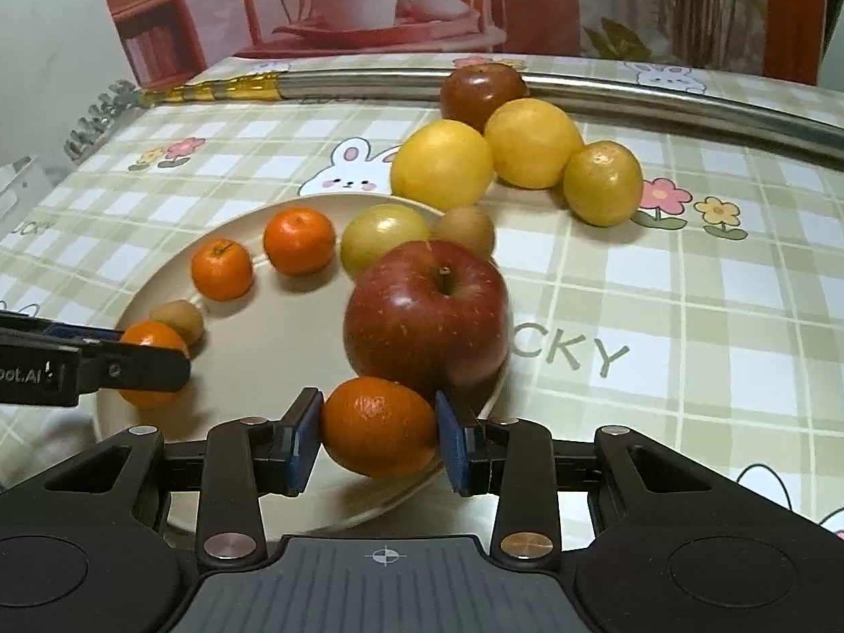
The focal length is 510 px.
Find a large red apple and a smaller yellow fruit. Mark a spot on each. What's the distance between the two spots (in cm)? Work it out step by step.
Large red apple: pixel (427, 321), depth: about 16.6 cm
Smaller yellow fruit: pixel (603, 174), depth: about 24.9 cm
Offset in the image plane: about 12.4 cm
Depth offset = 24.9 - 16.6 = 8.3 cm
Distance = sqrt(offset in the image plane^2 + depth offset^2) = sqrt(12.4^2 + 8.3^2) = 14.9 cm
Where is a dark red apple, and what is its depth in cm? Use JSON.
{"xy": [476, 89], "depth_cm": 31.4}
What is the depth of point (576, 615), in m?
0.044
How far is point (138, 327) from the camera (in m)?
0.210
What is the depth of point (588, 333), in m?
0.221
